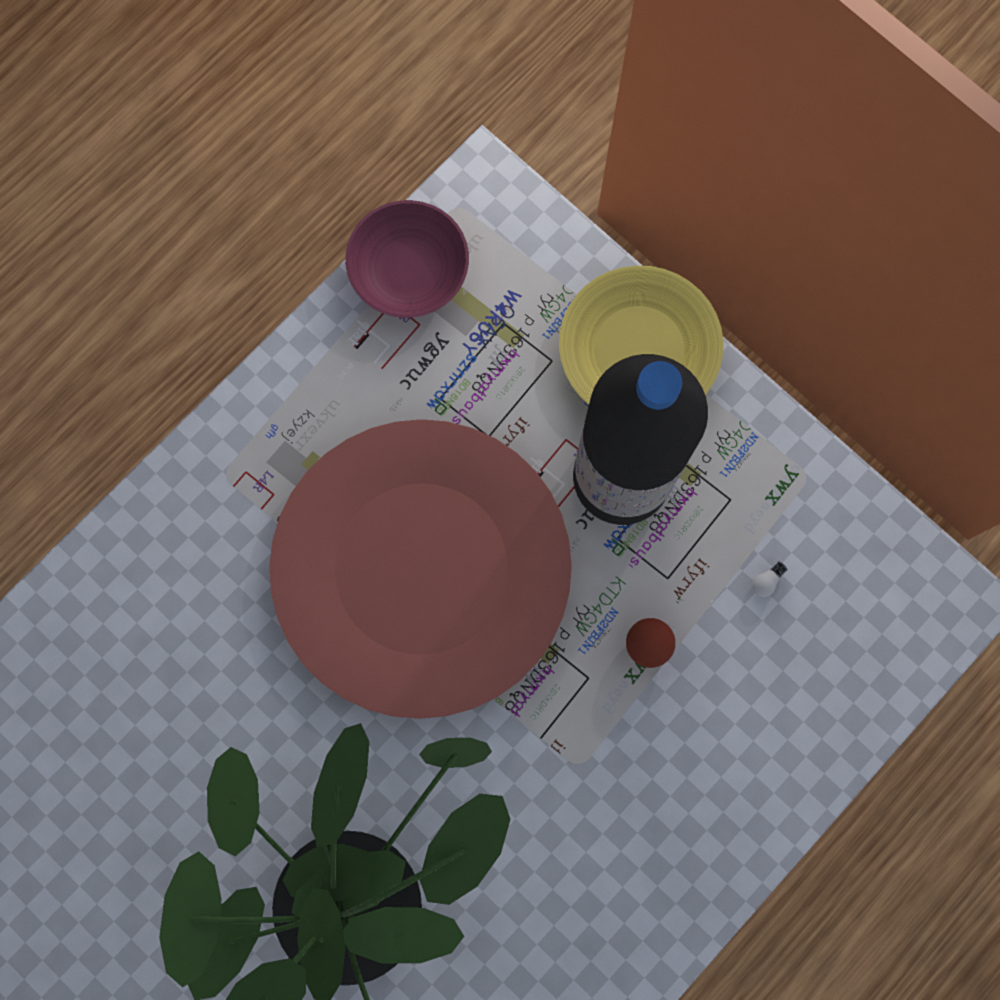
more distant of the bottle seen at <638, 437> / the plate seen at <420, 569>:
the plate
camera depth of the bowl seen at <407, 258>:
1.3 metres
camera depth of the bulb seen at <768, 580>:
1.3 metres
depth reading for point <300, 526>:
1.3 metres
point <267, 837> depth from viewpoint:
1.1 metres
